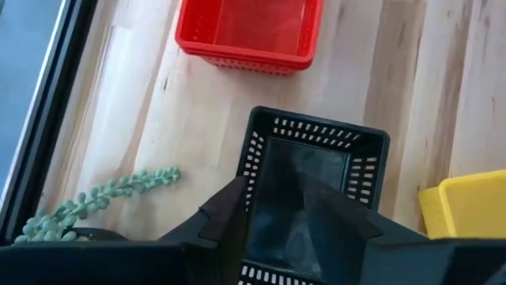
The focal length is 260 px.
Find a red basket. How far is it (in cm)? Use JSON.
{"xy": [250, 35], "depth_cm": 26.8}
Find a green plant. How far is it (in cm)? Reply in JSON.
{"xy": [46, 228], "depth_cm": 24.0}
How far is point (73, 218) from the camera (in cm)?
24.3
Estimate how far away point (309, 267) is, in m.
0.25
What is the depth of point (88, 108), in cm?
28.7
